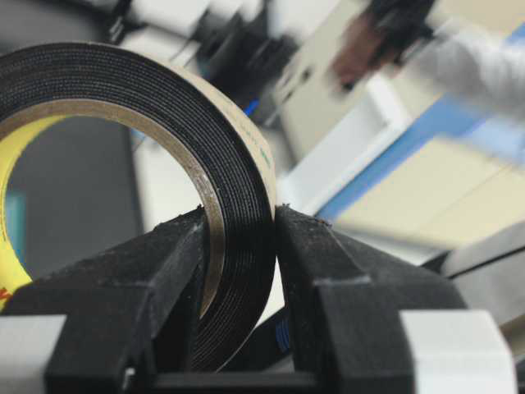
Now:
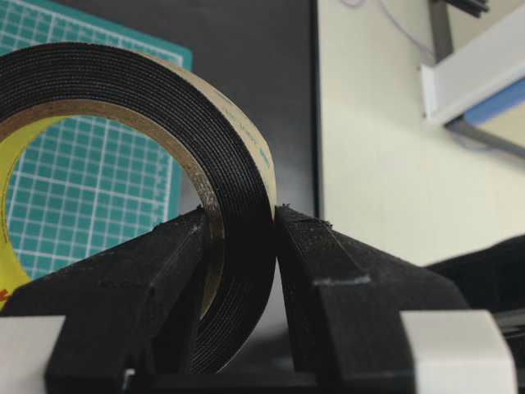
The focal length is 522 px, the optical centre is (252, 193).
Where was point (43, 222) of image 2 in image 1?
out of view
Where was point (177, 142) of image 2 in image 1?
moved
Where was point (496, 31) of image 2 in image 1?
[331, 137]
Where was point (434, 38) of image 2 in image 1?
[285, 148]
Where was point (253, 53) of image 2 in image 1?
[79, 194]
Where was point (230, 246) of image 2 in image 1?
moved
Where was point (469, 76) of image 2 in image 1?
[318, 177]
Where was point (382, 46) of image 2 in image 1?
hidden
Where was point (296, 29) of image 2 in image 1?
[119, 168]
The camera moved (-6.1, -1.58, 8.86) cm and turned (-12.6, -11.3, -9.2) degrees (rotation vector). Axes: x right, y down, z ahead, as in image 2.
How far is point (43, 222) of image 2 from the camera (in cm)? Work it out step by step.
Same point in image 1: out of view, so can't triangulate
Estimated depth ~ 33.0 cm
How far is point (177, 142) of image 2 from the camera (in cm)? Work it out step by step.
Same point in image 1: it moved, so can't triangulate
Estimated depth ~ 14.7 cm
